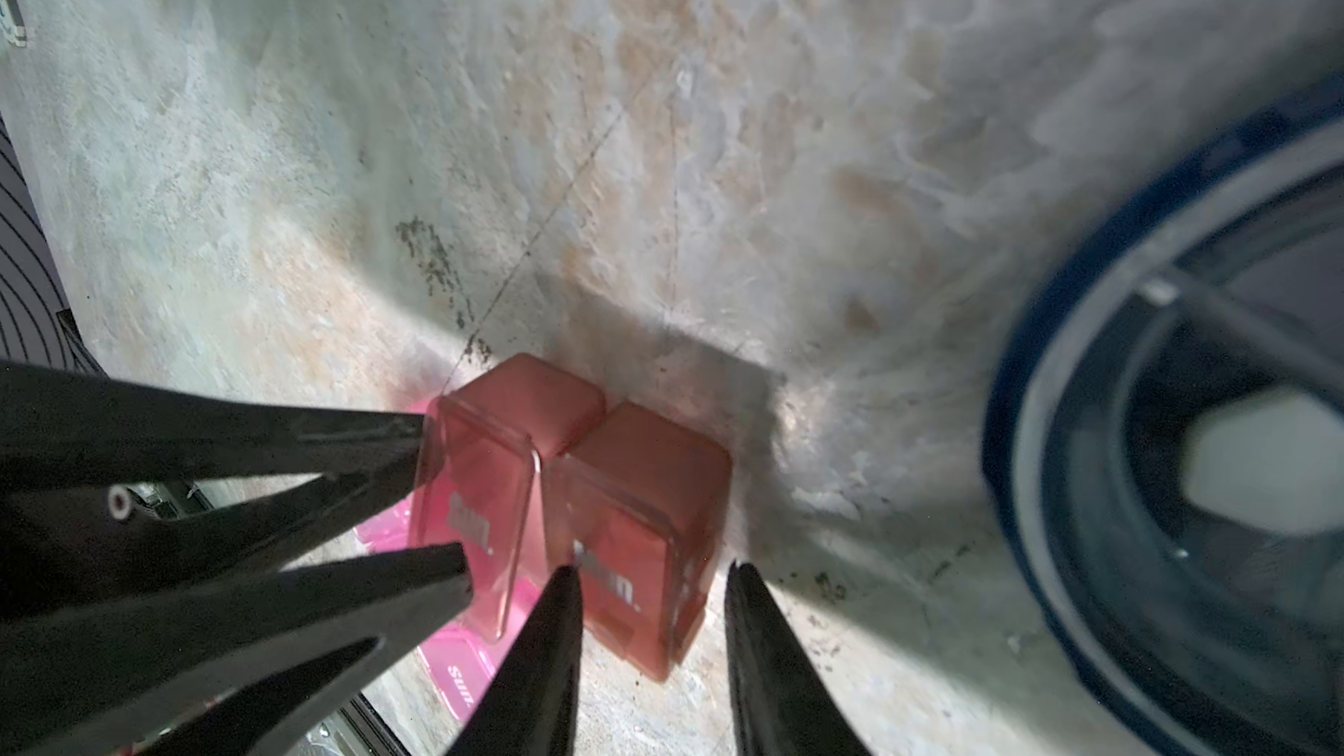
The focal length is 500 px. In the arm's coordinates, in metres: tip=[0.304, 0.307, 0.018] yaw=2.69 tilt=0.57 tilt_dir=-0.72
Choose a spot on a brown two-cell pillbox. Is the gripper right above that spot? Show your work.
Brown two-cell pillbox: at (634, 485)
Where the gripper would land: (645, 592)
Error right in the picture ≈ 0.000 m
Error up in the picture ≈ 0.025 m
Picture right, in the arm's axes = (cos(yaw), sin(yaw)) = (cos(2.69), sin(2.69)) = (-0.900, 0.436)
Picture up, in the arm's axes = (-sin(yaw), cos(yaw)) = (-0.436, -0.900)
Move = error right × picture right + error up × picture up = 0.000 × (-0.900, 0.436) + 0.025 × (-0.436, -0.900) = (-0.011, -0.023) m
Goal = tip + move = (0.304, 0.307) + (-0.011, -0.023) = (0.293, 0.284) m
Distance to move = √((-0.011)² + (-0.023)²) = 0.025 m
Lined up (within 0.02 m)? 0.025 ≥ 0.02, so no
